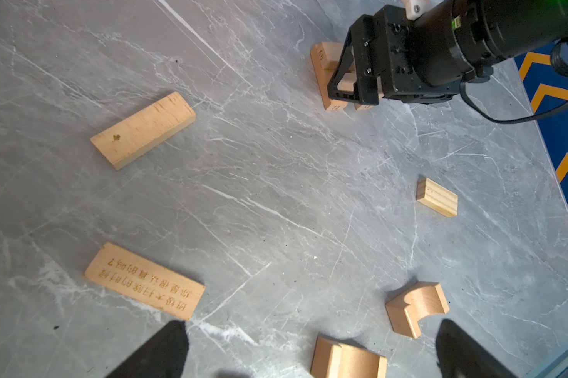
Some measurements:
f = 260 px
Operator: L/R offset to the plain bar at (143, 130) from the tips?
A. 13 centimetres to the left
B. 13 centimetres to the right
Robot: A. 13 centimetres to the left
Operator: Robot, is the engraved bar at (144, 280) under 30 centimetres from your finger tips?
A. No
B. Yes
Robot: B. Yes
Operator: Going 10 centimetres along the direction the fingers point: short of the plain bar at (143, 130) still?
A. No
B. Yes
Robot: B. Yes
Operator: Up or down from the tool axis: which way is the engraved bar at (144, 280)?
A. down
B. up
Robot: A. down
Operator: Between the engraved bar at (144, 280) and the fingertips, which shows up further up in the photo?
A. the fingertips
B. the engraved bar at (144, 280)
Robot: B. the engraved bar at (144, 280)
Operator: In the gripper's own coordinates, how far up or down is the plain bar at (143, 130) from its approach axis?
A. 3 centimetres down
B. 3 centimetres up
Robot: B. 3 centimetres up
